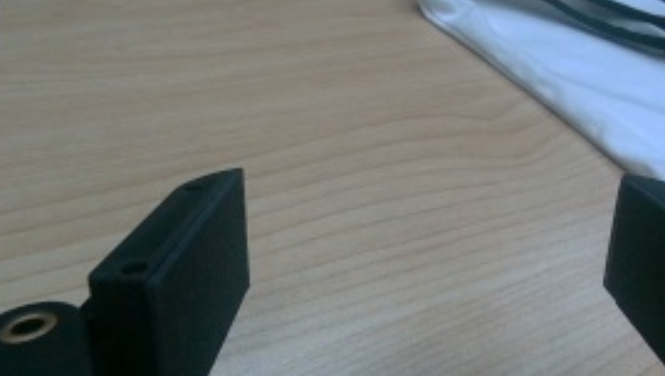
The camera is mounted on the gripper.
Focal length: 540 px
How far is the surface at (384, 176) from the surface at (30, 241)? 11.3 centimetres
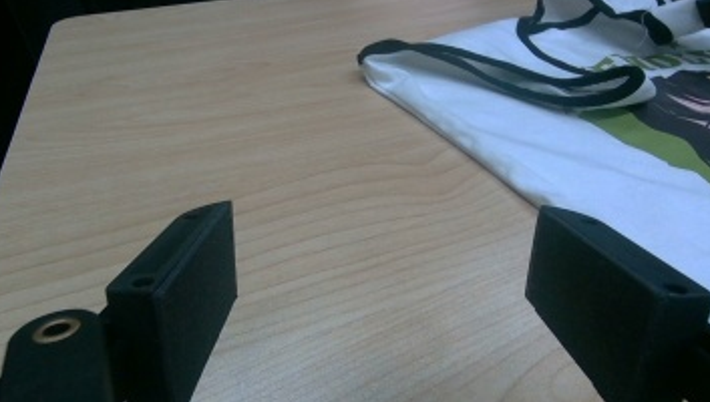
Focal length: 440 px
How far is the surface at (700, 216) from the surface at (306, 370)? 17.8 centimetres
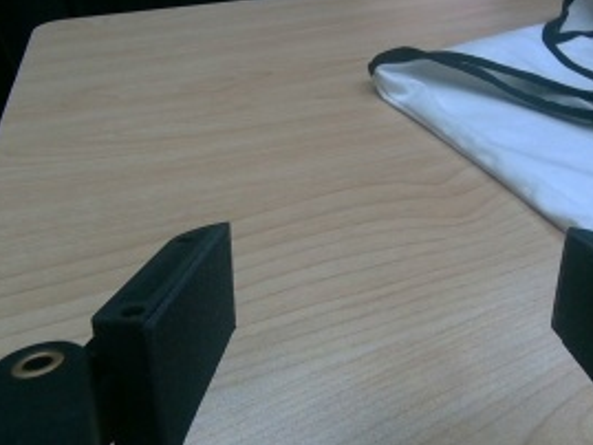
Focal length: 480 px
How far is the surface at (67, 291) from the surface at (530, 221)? 18.2 centimetres
